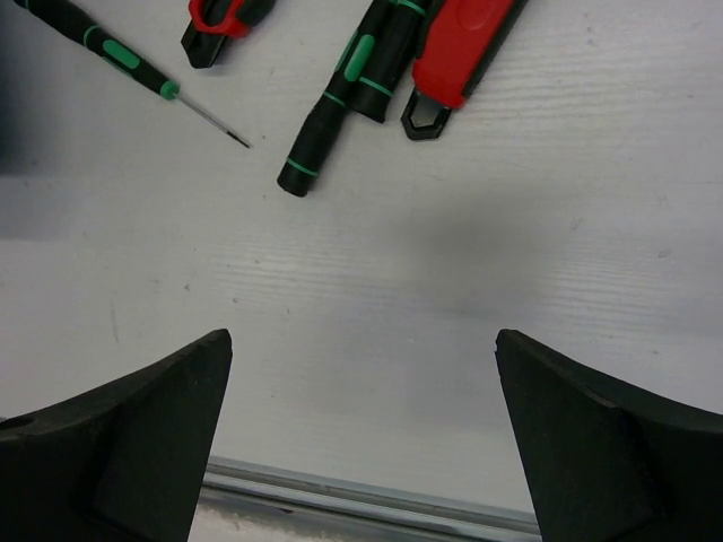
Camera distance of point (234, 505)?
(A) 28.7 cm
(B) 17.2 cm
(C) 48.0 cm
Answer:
A
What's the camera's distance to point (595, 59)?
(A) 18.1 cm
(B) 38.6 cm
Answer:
A
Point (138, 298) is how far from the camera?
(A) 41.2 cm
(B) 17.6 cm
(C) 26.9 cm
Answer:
C
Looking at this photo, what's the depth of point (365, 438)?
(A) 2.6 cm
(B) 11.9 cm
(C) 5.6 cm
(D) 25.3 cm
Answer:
D
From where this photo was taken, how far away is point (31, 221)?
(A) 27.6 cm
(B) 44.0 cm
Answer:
A
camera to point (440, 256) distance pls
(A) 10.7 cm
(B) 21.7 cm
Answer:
B
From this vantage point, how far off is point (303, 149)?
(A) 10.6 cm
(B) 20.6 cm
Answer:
B
